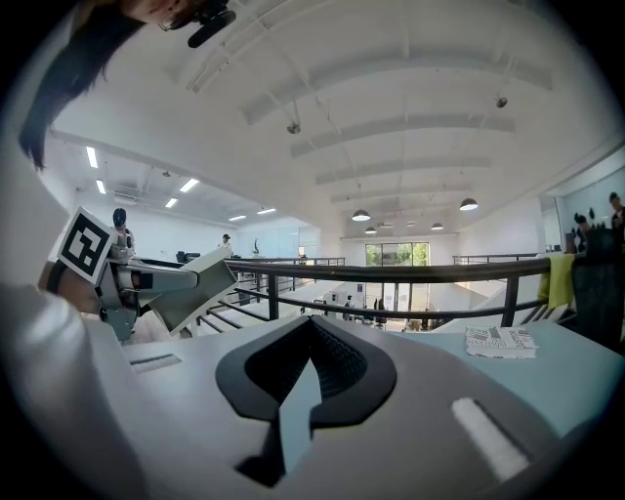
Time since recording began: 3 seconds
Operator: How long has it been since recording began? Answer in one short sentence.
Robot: It has been 3 seconds since recording began.
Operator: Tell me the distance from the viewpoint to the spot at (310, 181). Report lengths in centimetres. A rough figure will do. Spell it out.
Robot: Four hundred forty-seven centimetres.
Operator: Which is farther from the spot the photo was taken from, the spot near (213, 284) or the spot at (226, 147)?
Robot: The spot at (226, 147).
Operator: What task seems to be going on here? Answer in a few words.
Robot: Handling objects at a table with grippers
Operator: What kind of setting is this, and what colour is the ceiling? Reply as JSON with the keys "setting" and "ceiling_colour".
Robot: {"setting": "large indoor room", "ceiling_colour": "white"}
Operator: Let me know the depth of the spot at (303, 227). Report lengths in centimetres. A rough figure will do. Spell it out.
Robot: Five hundred fifty-eight centimetres.
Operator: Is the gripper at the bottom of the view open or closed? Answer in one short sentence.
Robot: The gripper looks open, with a gap between its fingers.
